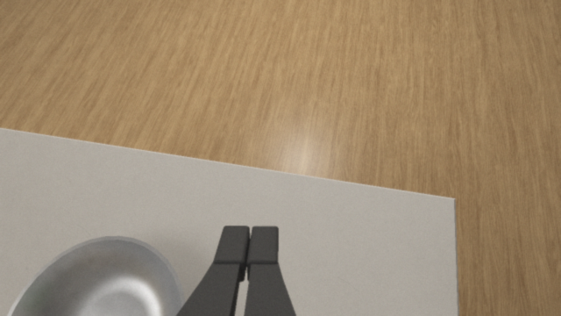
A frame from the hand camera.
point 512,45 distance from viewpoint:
4.6 feet
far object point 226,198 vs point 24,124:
Point 24,124
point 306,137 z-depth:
4.2 feet
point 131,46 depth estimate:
5.1 feet
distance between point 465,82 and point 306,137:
2.3 feet
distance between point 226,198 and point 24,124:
5.0 feet
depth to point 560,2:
4.9 feet
